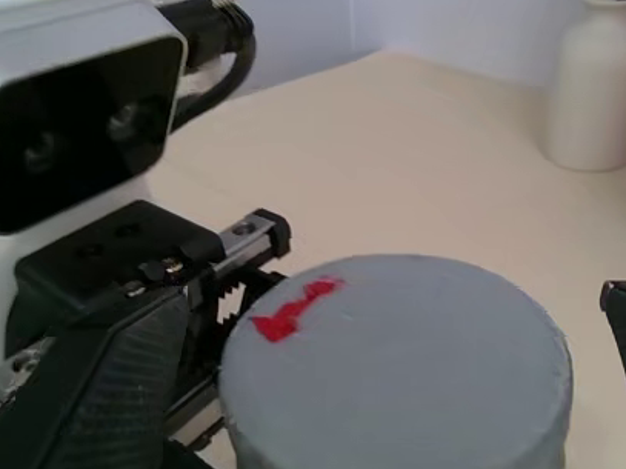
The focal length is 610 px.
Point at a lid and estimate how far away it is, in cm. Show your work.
Position in the image: (391, 385)
Opposite edges: (222, 398), (571, 398)
Span in the image = 571 - 222 = 349 px
Physical span ≈ 4.5 cm
Distance = focal length · physical span / span in the image = 610 · 4.5 / 349 = 7.9 cm
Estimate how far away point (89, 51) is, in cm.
9.9
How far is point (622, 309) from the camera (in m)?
0.096
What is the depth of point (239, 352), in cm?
8.6
